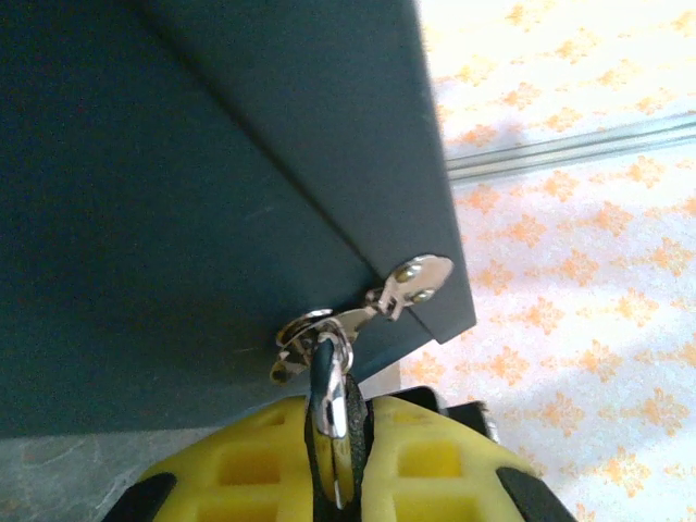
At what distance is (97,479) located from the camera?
136mm

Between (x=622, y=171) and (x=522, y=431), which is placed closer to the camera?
(x=522, y=431)

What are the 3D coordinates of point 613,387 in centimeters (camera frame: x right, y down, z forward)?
(37.9, 17.6, 59.2)

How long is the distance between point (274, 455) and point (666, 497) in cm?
68.5

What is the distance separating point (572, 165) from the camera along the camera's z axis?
70.9cm

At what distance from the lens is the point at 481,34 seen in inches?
20.15

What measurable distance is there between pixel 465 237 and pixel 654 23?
14.49 inches

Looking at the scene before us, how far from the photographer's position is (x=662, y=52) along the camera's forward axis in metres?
0.54

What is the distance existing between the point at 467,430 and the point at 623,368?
2.149 feet

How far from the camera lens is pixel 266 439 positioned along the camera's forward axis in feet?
0.23

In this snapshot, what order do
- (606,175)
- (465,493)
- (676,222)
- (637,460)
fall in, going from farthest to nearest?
(606,175) → (676,222) → (637,460) → (465,493)

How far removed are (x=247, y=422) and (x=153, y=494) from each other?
0.074 feet

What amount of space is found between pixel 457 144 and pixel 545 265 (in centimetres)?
24.4

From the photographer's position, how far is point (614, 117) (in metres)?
0.65

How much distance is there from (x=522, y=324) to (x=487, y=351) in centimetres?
6.8

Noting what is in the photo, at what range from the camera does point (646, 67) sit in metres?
0.56

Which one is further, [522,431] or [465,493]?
[522,431]

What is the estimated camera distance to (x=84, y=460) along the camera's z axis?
0.13 meters

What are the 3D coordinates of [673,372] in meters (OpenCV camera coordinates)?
(0.450, 0.150, 0.576)

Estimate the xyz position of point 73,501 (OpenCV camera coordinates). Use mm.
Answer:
(-81, 72, 128)

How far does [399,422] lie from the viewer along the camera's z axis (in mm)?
75

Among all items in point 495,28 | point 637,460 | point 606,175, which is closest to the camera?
point 495,28

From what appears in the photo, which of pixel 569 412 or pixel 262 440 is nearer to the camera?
pixel 262 440
